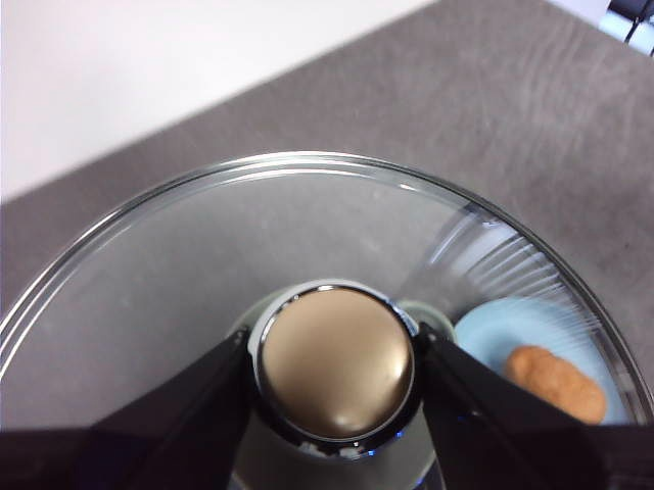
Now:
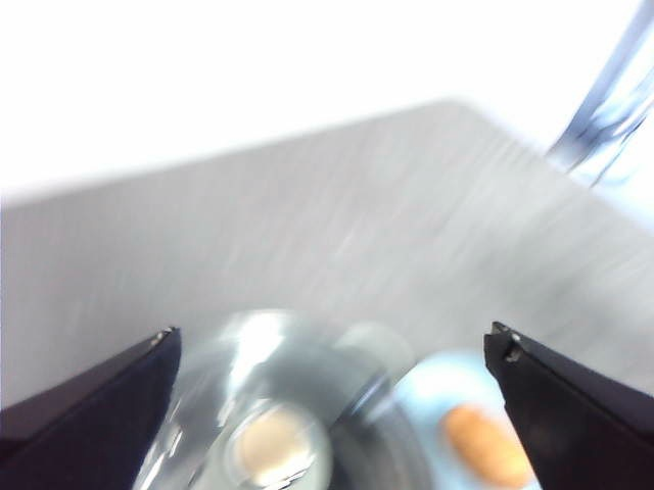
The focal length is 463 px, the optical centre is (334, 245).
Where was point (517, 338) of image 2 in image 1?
on the gripper
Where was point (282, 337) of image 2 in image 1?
hidden
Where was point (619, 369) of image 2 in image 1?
out of view
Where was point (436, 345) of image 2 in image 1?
[487, 284]
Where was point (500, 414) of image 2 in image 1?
[557, 352]
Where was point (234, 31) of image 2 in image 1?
out of view
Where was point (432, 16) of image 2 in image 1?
out of view
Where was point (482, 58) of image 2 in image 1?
out of view
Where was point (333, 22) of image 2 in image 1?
out of view
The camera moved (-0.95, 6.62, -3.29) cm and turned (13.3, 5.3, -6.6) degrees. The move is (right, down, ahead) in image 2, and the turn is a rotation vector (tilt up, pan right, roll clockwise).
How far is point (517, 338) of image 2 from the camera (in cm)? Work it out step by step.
Match in image 1: it moves with the camera, so can't triangulate
Estimated depth ~ 11.7 cm
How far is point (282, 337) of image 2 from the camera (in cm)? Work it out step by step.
Match in image 1: hidden, so can't triangulate
Estimated depth ~ 37.7 cm
